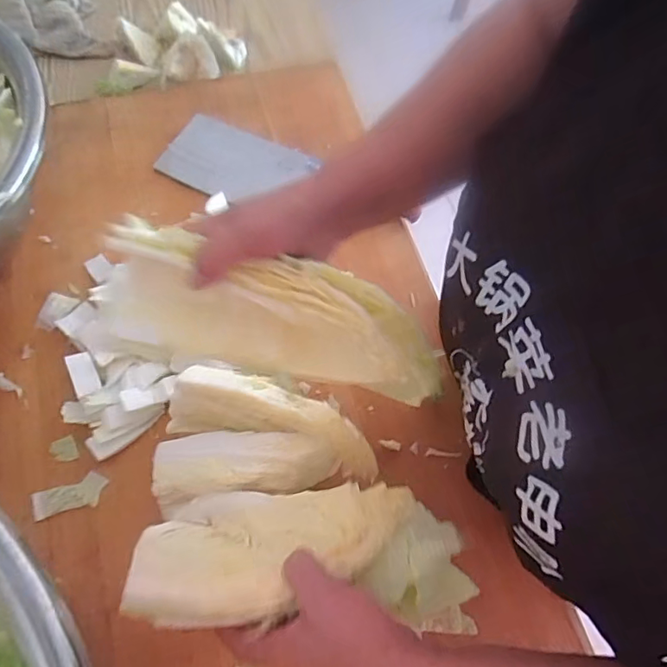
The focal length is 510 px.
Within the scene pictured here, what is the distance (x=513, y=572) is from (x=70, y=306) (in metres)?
0.508

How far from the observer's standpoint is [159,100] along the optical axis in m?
0.676

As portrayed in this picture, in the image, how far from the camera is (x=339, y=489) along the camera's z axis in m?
0.362

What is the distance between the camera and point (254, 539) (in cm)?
36.4

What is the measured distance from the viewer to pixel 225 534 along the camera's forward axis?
0.367 m

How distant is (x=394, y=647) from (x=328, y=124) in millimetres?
609

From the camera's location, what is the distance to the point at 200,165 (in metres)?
0.624

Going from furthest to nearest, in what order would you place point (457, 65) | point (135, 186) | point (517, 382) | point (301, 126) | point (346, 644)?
point (301, 126) > point (135, 186) > point (457, 65) > point (346, 644) > point (517, 382)

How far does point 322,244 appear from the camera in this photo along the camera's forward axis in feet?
1.102

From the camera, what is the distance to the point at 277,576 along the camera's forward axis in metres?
0.313

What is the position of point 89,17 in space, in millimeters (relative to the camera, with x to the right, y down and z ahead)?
(-358, -464, 750)

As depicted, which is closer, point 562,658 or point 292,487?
point 562,658

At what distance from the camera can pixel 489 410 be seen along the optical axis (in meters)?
0.279

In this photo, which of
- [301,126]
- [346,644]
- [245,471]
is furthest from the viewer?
[301,126]

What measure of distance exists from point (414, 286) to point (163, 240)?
1.089ft

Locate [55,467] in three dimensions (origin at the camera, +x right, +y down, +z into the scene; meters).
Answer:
(-0.259, 0.125, 0.476)

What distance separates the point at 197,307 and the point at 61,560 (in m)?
0.280

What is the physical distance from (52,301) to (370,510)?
40.2cm

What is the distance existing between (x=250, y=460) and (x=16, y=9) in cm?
71.1

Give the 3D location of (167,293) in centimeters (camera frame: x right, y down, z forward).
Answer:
(-11.6, -2.8, 35.6)

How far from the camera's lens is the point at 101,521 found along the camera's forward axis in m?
0.461

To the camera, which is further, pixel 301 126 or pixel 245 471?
pixel 301 126

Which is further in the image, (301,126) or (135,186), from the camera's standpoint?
(301,126)
